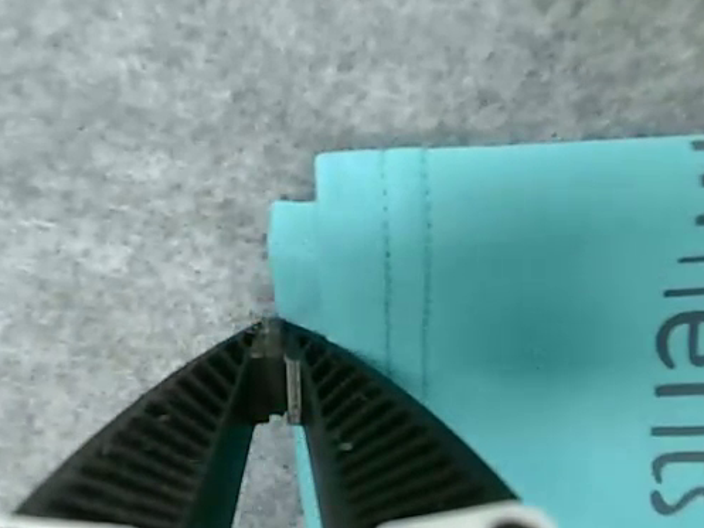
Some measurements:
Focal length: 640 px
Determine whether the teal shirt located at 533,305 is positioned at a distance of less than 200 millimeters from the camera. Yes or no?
yes
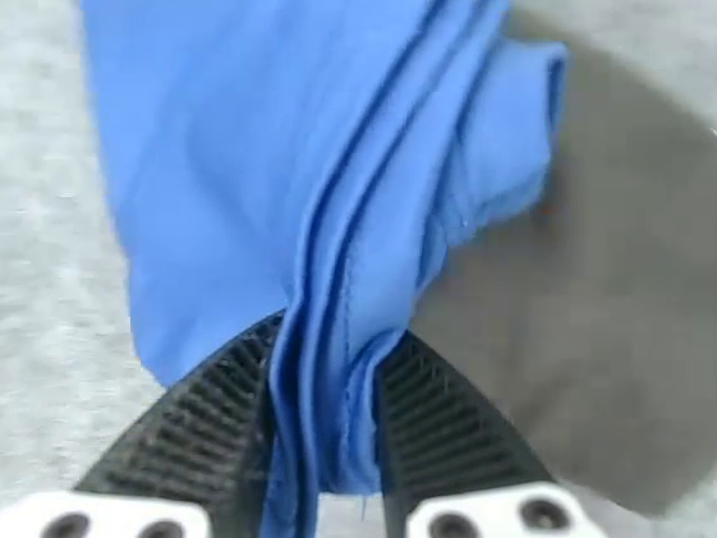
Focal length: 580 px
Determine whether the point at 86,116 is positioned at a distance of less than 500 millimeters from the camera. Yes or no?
yes
